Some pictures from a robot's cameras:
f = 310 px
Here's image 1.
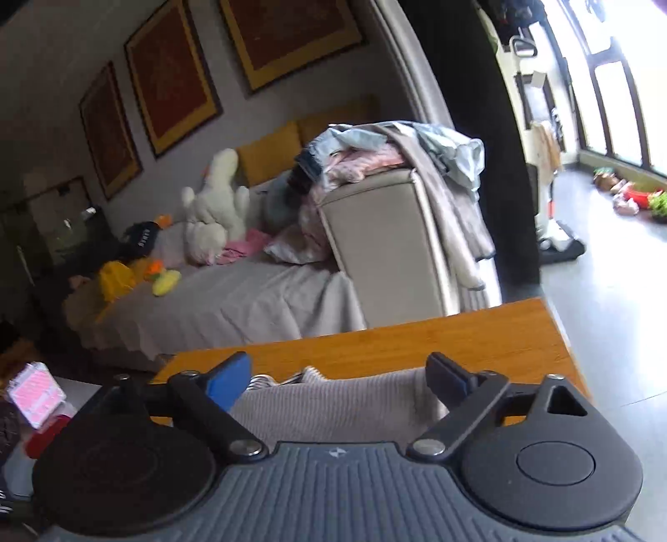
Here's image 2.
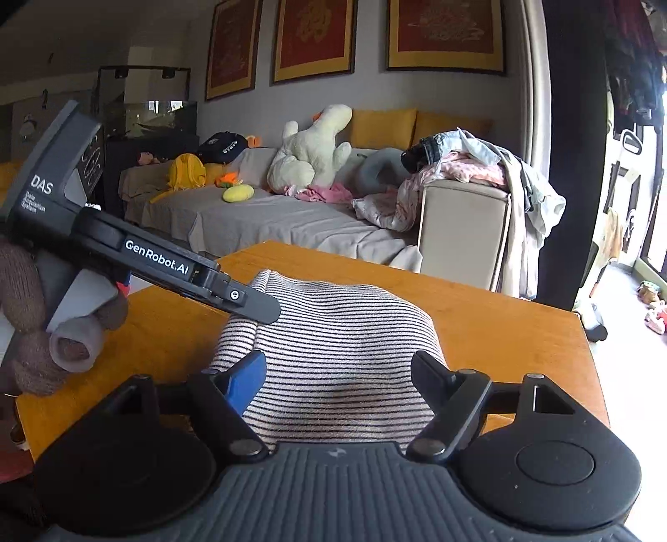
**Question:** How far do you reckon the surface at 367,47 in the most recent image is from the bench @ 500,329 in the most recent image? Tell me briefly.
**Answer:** About 187.2 centimeters.

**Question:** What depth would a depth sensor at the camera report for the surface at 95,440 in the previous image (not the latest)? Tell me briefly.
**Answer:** 4.7 centimeters from the camera.

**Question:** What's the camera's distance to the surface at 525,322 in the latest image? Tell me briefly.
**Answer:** Roughly 36.0 centimeters.

